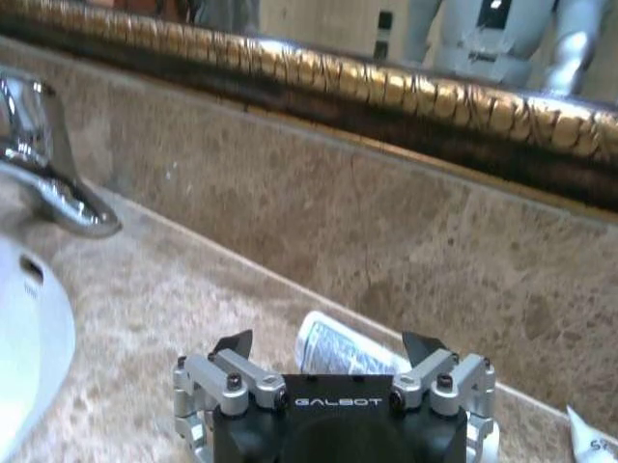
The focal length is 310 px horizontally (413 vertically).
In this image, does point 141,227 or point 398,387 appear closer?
point 398,387

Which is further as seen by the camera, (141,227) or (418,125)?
(141,227)

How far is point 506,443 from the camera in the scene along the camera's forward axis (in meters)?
0.23

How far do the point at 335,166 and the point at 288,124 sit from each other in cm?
5.8

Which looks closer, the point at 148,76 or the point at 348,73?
the point at 348,73

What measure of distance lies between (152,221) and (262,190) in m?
0.17

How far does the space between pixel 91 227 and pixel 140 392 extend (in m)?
0.21

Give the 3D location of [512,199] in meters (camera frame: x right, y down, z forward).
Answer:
(0.157, -0.022, 0.244)

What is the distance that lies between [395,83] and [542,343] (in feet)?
0.66

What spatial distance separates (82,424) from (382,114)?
0.27m

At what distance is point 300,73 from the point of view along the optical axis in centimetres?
28.1

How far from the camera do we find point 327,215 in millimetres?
312

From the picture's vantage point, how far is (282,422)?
0.11m

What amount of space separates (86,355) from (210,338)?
0.09 metres

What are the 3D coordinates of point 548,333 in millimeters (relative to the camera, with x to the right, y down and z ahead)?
(192, 58, 252)

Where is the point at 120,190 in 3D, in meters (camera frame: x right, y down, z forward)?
(-0.267, -0.049, 0.435)

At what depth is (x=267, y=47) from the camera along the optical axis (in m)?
0.29

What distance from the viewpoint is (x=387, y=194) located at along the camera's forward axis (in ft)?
0.93

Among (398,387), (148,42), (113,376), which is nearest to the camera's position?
(398,387)

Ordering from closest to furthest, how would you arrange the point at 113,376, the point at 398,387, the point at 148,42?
the point at 398,387, the point at 113,376, the point at 148,42

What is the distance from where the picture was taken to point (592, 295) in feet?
0.77

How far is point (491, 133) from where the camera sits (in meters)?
0.23

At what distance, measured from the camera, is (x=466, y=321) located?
277 mm
